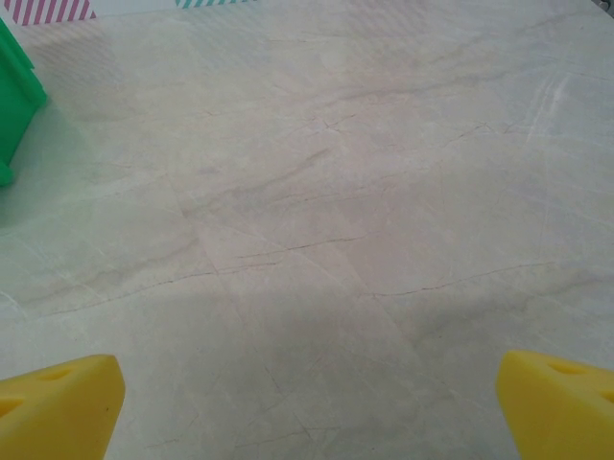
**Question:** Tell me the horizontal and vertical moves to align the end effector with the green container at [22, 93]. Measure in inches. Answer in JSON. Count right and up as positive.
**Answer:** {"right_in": -8.2, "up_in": 1.7}

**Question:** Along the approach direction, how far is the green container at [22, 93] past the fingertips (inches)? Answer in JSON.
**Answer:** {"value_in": 8.7}

